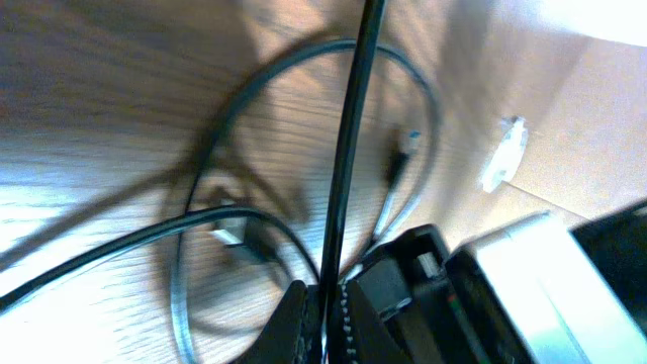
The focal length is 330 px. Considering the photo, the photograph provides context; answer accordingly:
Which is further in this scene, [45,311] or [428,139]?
[428,139]

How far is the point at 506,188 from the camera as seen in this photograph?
0.941 meters

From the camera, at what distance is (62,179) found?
0.075 meters

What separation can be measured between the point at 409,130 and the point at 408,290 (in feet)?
0.390

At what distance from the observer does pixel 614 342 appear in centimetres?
6.7

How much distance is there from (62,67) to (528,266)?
110 mm

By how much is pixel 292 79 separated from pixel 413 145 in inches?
5.55

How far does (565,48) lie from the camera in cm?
58.6

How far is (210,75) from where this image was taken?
0.299 ft

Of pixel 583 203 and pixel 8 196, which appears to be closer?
pixel 8 196

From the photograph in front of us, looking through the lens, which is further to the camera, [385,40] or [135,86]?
[385,40]

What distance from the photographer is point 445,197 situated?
0.394 metres

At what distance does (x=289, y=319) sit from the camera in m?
0.070

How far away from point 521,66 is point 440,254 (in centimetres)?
34.4

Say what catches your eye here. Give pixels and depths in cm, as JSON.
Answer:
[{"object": "small plug", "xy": [405, 142], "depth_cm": 22.1}]

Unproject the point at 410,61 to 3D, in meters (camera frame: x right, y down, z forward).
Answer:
(0.045, -0.065, 0.175)

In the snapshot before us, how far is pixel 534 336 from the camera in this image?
0.070 m

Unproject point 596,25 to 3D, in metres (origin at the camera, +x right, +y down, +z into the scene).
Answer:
(0.624, -0.362, 0.750)
